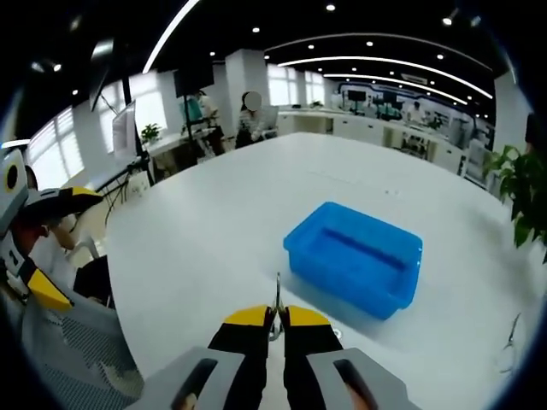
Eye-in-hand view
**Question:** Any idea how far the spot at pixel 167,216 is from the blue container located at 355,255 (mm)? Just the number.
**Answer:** 411

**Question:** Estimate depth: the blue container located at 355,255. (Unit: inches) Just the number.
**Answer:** 9.9

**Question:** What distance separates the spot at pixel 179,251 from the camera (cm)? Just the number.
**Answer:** 28.5

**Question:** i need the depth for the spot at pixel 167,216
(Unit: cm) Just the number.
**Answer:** 38.2

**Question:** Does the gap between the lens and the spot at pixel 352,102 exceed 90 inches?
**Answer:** Yes

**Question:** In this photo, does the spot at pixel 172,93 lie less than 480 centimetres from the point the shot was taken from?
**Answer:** Yes

